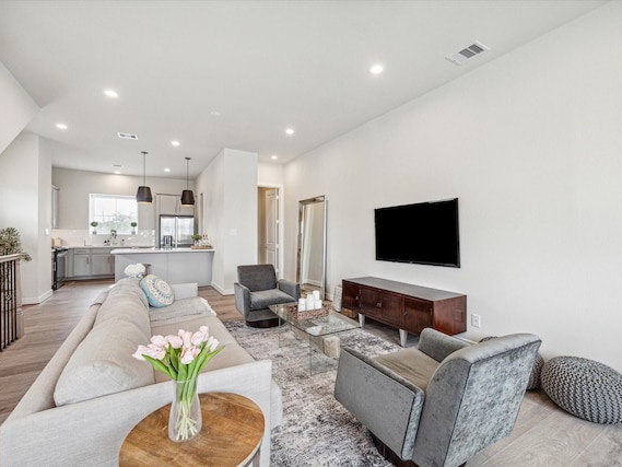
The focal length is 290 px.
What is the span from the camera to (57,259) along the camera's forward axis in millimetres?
6646

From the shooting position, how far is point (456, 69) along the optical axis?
3.11 metres

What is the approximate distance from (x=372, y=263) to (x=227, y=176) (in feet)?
11.0

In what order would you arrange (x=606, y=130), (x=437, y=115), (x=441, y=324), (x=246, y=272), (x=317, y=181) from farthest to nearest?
(x=317, y=181), (x=246, y=272), (x=437, y=115), (x=441, y=324), (x=606, y=130)

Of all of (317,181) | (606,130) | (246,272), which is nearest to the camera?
(606,130)

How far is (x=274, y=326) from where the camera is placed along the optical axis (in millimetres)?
3911

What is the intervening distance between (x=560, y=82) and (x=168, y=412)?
11.9ft

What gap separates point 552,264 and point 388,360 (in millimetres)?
1763

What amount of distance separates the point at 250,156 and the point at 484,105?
436cm

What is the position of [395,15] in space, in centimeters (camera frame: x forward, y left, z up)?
(234, -68, 175)

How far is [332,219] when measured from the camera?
17.8 feet

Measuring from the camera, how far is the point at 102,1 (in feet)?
7.22

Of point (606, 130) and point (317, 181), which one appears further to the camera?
point (317, 181)

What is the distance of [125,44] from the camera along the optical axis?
269 cm

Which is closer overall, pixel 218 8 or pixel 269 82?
pixel 218 8

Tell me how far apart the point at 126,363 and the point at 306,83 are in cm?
323

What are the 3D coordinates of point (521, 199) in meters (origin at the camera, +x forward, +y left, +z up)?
(2.74, -2.00, 0.32)

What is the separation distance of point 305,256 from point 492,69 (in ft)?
14.4

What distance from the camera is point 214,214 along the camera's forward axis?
262 inches

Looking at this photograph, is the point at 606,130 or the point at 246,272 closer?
the point at 606,130

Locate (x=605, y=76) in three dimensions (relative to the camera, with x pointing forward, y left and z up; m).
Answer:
(2.25, -2.29, 1.23)

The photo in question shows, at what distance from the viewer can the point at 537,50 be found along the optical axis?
263 cm

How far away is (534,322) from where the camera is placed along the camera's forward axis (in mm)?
2641
